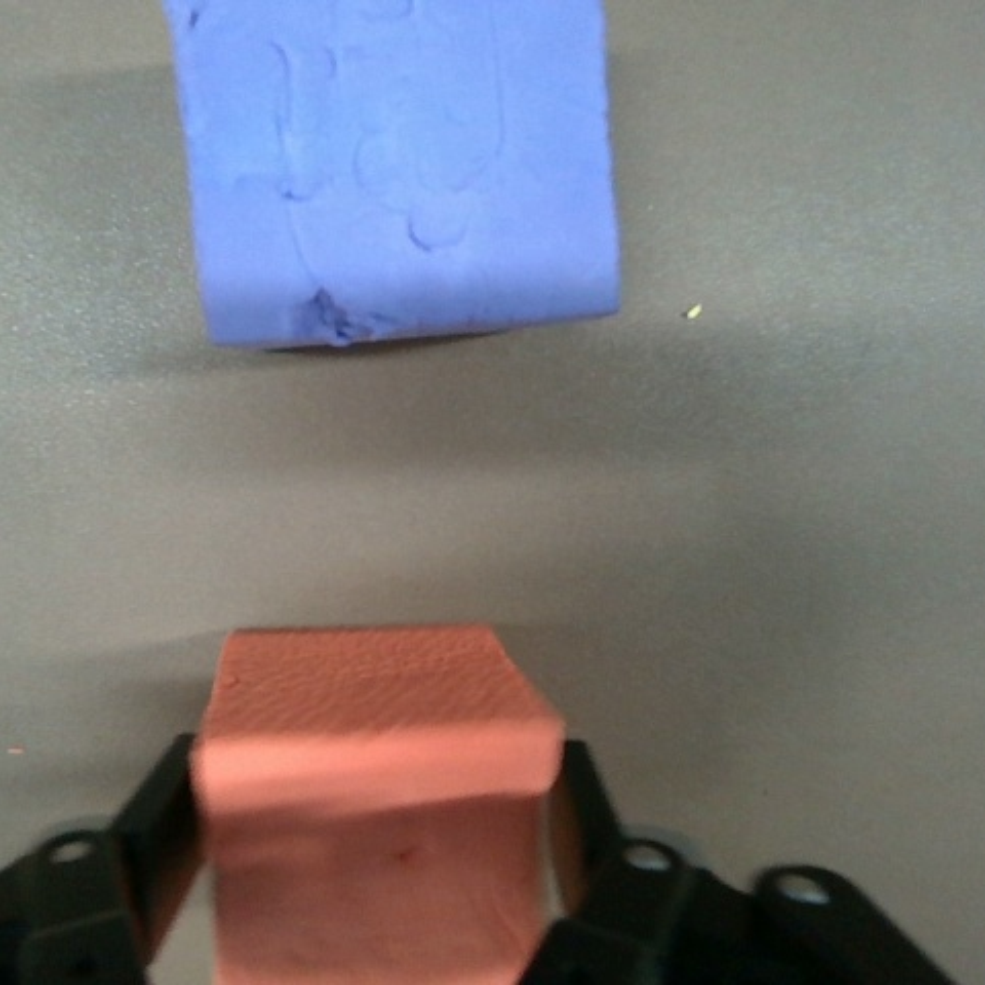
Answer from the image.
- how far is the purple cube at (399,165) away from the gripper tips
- 0.122 m
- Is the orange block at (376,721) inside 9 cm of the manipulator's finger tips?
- Yes
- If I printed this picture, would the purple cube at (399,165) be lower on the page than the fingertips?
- No
